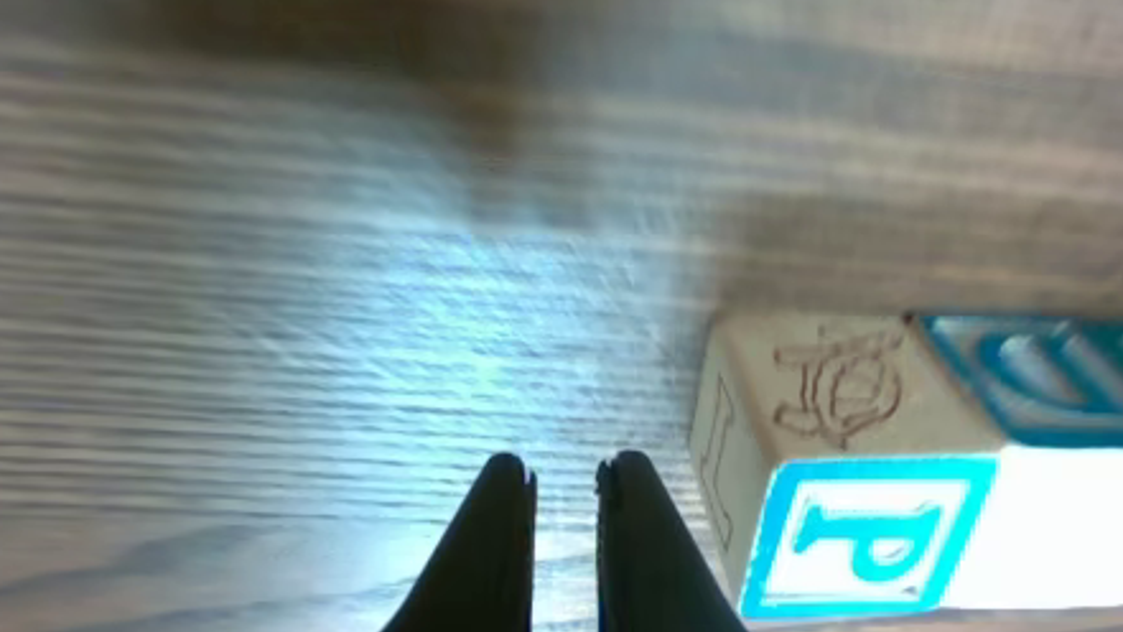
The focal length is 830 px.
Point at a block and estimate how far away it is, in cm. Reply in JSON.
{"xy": [956, 459], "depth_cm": 10.2}
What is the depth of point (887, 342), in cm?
12.2
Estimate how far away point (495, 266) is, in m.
0.12
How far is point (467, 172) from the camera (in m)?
0.11
